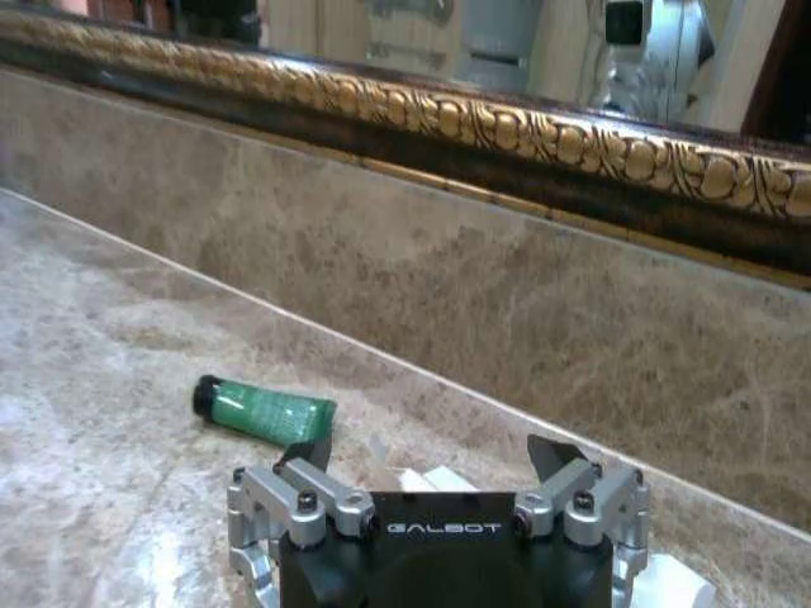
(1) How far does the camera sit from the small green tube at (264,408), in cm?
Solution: The camera is 30 cm from the small green tube at (264,408).
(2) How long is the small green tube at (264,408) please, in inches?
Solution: around 4 in
